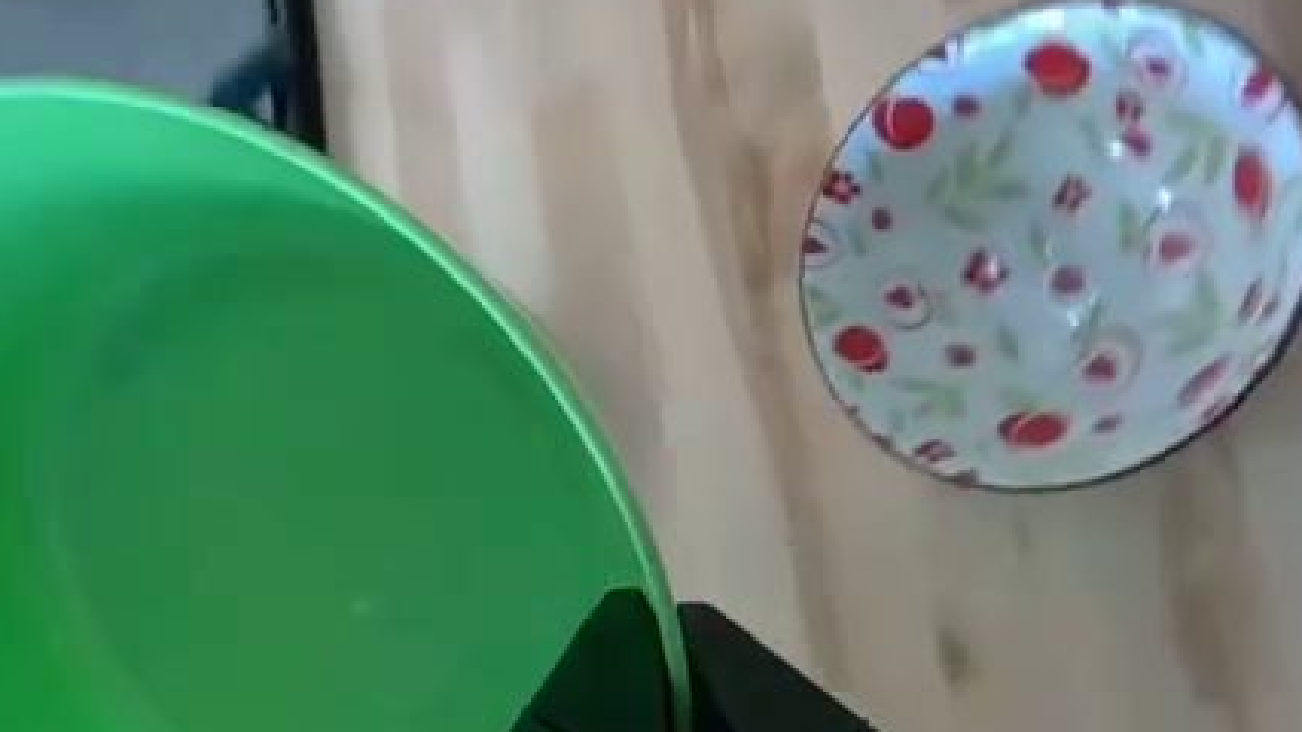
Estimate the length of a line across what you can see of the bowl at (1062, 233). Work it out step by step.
Real size ≈ 11.8 cm
Edge pixels: (988, 20), (1136, 465)
Apparent size = √((1136 - 988)² + (465 - 20)²) = 469 px
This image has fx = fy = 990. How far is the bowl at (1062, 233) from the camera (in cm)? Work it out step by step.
Distance from the camera = focal length × real size / apparent size = 990 × 11.8 / 469 = 24.9 cm
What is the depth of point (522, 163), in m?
0.431
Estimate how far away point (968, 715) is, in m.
0.296
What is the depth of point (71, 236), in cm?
12.0
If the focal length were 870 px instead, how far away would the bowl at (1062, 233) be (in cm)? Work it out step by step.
Distance from the camera = focal length × real size / apparent size = 870 × 11.8 / 469 = 21.9 cm
